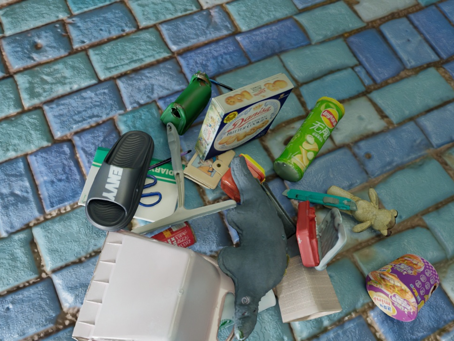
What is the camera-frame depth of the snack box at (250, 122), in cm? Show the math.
Edge pixels: (200, 158), (288, 78)
Physical size across the line of sight ~ 25.5 cm
Size in the image = sqrt((288 - 200)**2 + (158 - 78)**2) = 119 px
Focal length ~ 430 px
Depth = focal length * physical size / size in the image = 430 * 25.5 / 119 = 92.1 cm
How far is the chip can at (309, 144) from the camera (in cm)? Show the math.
Edge pixels: (335, 99), (282, 178)
Physical size across the line of sight ~ 21.8 cm
Size in the image = sqrt((335 - 282)**2 + (178 - 99)**2) = 95 px
Depth = focal length * physical size / size in the image = 430 * 21.8 / 95 = 98.7 cm
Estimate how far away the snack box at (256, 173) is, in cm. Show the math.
Edge pixels: (257, 162), (227, 194)
Physical size across the line of sight ~ 9.6 cm
Size in the image = sqrt((257 - 227)**2 + (194 - 162)**2) = 44 px
Depth = focal length * physical size / size in the image = 430 * 9.6 / 44 = 93.8 cm
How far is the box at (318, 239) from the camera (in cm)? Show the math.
Edge pixels: (308, 201), (308, 267)
Physical size across the line of sight ~ 13.0 cm
Size in the image = 267 - 201 = 66 px
Depth = focal length * physical size / size in the image = 430 * 13.0 / 66 = 84.7 cm
